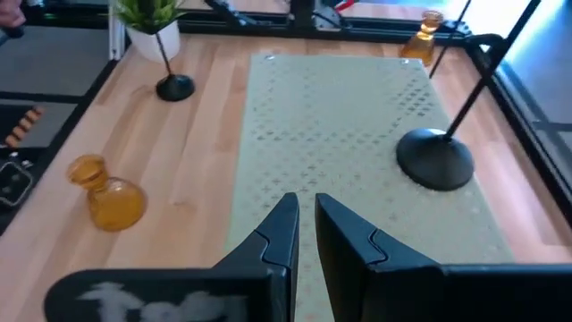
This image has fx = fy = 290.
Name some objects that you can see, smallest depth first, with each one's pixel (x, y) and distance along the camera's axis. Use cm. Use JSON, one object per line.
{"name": "black candlestick holder", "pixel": [433, 158], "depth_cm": 25.3}
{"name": "light green table runner", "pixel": [332, 125], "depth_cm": 29.6}
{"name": "amber glass vase", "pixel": [115, 204], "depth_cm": 35.1}
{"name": "potted green plant", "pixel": [142, 20], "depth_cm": 49.7}
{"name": "black candlestick holder", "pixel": [173, 88], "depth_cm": 50.7}
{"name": "amber glass vase", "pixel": [421, 46], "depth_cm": 57.9}

